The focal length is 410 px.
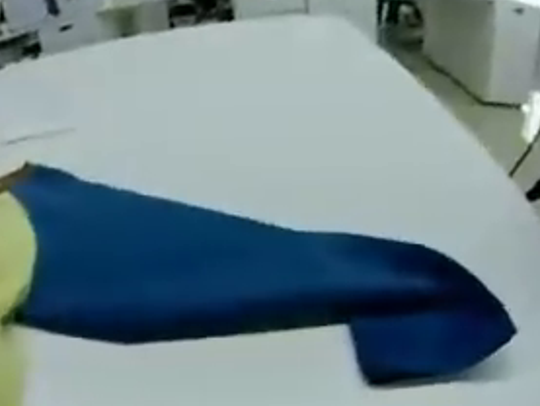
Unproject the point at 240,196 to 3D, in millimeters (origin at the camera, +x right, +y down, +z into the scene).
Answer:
(-22, -5, 320)

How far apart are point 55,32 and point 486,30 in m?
2.679

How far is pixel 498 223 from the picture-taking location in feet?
0.921

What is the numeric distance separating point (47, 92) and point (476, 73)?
2685mm

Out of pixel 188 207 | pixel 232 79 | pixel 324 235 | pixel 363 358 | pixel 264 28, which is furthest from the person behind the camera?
pixel 264 28

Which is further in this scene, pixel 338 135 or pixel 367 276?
pixel 338 135

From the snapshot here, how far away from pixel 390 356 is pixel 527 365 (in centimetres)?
7.6

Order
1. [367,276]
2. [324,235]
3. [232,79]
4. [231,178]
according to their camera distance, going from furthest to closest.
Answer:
1. [232,79]
2. [231,178]
3. [324,235]
4. [367,276]

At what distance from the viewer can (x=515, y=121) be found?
2.284 meters

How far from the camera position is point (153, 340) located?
19.7cm

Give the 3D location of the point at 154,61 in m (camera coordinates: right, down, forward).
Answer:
(-0.199, -0.262, 0.701)

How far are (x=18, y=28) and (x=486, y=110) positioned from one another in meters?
2.970

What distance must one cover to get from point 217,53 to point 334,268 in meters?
0.568

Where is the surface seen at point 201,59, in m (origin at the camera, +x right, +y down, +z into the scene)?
(-0.109, -0.249, 0.675)

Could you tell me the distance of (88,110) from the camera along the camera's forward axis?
52.6 centimetres

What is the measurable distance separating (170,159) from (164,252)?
0.147m

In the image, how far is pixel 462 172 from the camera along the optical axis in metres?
0.341

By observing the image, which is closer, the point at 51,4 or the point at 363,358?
the point at 363,358

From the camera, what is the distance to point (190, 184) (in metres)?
0.340

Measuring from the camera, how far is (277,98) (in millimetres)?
489

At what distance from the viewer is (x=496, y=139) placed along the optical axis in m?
2.098

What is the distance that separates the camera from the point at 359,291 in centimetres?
21.1
